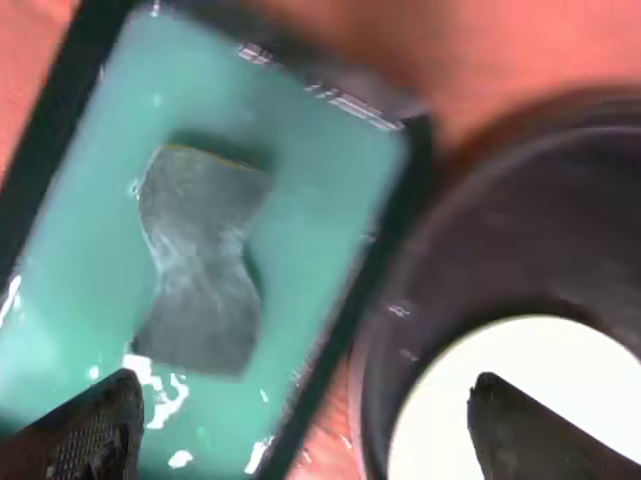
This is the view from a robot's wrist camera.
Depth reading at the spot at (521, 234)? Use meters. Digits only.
0.285
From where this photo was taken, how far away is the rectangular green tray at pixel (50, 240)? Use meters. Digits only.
0.230
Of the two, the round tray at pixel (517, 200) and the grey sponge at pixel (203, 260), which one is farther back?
round tray
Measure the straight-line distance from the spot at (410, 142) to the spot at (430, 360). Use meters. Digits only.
0.139
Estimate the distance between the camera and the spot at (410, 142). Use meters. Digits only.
0.263
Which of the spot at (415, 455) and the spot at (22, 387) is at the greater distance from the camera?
spot at (415, 455)
